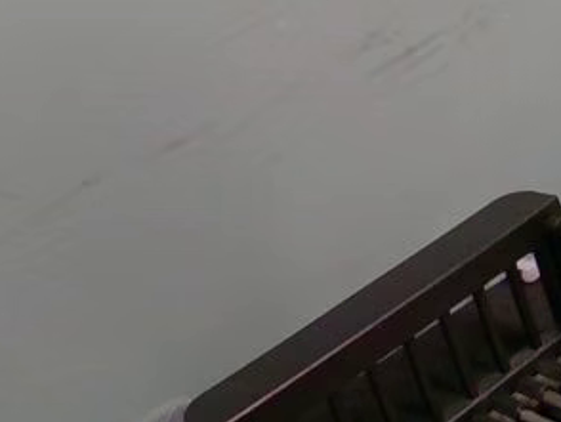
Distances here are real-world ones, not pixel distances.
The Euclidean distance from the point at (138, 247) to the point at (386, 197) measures 177 millimetres.
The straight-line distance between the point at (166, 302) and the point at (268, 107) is 140 millimetres.
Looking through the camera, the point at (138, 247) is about 462 millimetres away.
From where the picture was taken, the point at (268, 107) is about 465 millimetres away.
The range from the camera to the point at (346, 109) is 492 millimetres.
